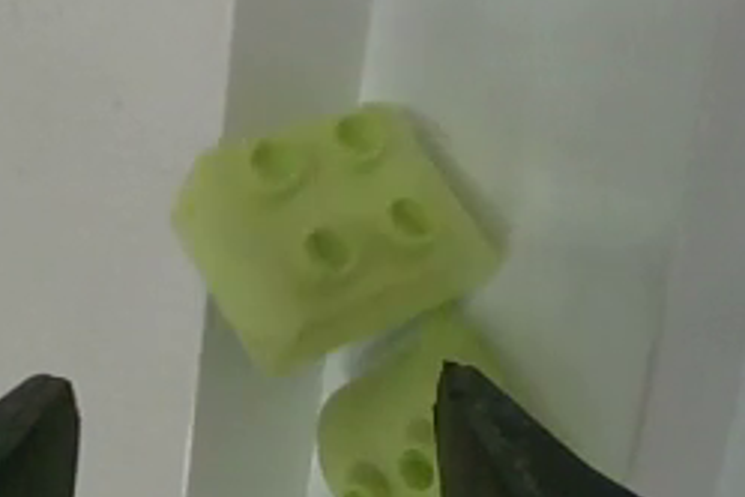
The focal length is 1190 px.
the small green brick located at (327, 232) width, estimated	4 cm
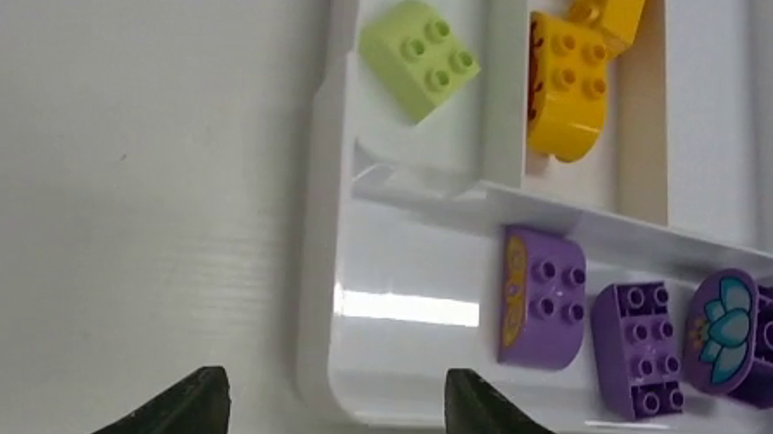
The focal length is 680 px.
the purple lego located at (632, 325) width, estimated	4 cm
